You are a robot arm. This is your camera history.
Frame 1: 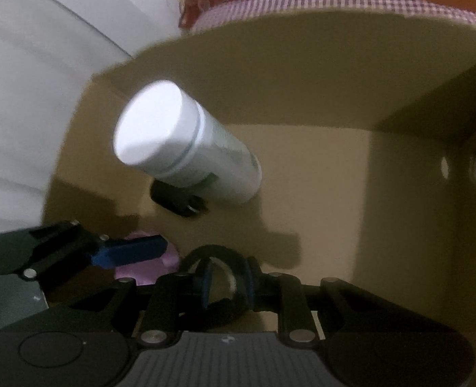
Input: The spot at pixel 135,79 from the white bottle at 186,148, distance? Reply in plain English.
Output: Around 107 millimeters, point to point.
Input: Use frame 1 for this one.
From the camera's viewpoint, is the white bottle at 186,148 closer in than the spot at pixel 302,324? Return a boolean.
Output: false
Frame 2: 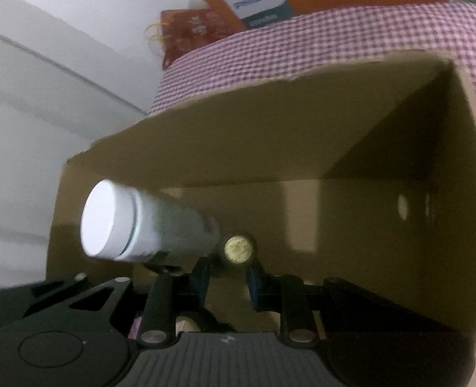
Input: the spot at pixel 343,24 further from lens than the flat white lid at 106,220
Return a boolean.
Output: true
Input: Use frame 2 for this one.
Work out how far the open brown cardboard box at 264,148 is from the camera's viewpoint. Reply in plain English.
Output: Its depth is about 146 millimeters.
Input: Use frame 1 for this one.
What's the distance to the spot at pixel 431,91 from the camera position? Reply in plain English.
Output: The camera is 102 millimeters from the spot at pixel 431,91.
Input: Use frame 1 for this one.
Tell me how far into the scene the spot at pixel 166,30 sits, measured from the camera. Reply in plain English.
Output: I'd say 753 millimeters.
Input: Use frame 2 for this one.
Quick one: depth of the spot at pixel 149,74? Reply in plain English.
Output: I'd estimate 823 millimeters.
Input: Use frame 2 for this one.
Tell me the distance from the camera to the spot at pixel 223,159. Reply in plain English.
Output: Maybe 173 millimeters.
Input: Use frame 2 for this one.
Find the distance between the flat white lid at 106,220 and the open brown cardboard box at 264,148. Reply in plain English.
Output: Somewhere around 103 millimeters.
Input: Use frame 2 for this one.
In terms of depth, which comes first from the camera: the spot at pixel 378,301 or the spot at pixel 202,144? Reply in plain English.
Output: The spot at pixel 378,301 is nearer.
